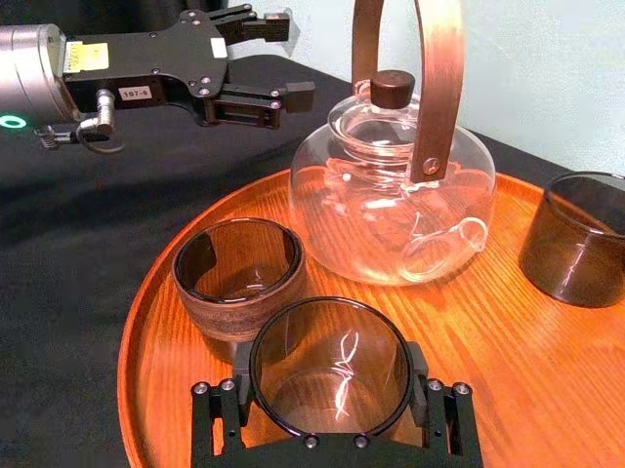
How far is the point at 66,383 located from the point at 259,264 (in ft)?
0.43

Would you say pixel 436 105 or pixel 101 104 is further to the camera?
pixel 101 104

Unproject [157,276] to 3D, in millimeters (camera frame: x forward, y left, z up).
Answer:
(271, 111, -26)

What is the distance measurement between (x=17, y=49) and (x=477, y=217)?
0.942 ft

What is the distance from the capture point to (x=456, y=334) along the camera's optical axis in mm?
230

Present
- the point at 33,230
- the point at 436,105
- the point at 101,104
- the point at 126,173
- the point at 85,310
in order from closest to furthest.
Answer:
the point at 436,105 < the point at 101,104 < the point at 85,310 < the point at 33,230 < the point at 126,173

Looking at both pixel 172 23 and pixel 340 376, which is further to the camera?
pixel 172 23

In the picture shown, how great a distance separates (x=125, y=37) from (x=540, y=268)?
31.0 centimetres

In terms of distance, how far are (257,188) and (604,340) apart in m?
0.28

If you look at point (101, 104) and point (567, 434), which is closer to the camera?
point (567, 434)

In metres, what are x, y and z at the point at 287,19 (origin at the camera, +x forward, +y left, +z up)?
(0.286, 0.020, 0.166)

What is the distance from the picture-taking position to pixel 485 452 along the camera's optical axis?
17.9cm

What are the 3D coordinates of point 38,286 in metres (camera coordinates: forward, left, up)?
(0.289, 0.210, -0.035)

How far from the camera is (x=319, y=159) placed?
251 mm

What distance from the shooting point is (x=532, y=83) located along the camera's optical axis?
376 millimetres

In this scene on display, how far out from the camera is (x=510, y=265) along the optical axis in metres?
0.27

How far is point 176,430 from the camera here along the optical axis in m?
0.20

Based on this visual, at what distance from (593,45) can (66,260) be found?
47.4 centimetres

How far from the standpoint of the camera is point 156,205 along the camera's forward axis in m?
0.36

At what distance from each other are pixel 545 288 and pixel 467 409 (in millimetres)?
141

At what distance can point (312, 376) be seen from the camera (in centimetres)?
19.7

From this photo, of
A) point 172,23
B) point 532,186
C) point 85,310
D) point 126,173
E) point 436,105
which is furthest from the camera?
point 172,23

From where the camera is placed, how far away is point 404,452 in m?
0.12
